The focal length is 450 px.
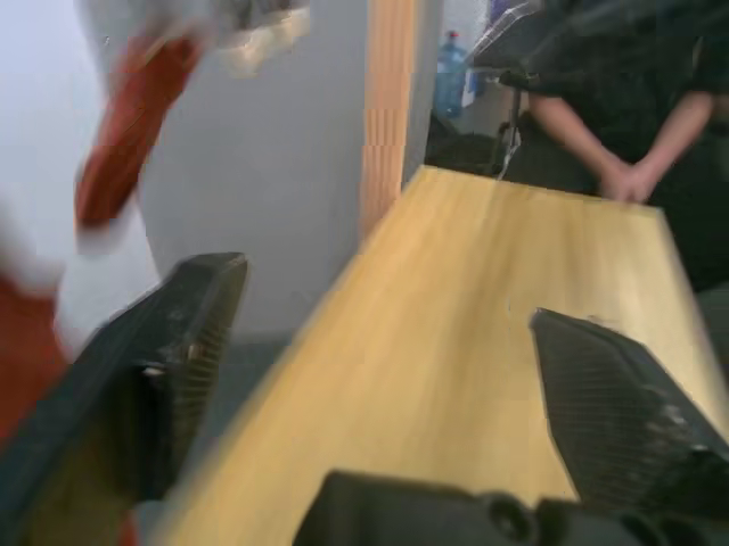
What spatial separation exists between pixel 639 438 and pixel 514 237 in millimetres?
421

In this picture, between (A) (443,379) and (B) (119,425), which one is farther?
(A) (443,379)

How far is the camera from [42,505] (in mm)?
51

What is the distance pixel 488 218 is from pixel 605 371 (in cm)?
43.8

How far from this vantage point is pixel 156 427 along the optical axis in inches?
2.60

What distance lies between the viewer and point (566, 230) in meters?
0.478

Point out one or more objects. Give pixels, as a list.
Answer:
- person (615,113)

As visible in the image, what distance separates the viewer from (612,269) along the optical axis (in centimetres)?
41.8

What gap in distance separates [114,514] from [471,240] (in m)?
0.432

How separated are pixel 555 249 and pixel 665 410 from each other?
0.409 m

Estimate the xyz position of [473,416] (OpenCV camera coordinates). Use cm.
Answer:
(6.6, 8.9, 28.0)

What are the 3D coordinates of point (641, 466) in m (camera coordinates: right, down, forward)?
(0.042, 0.030, 0.069)

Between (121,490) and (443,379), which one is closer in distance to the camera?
(121,490)

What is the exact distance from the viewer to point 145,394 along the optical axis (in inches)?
2.51

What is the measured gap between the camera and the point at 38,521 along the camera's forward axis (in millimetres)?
51

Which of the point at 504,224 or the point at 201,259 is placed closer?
the point at 201,259

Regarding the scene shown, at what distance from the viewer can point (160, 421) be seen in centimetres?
6.6

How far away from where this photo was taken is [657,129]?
2.856 ft
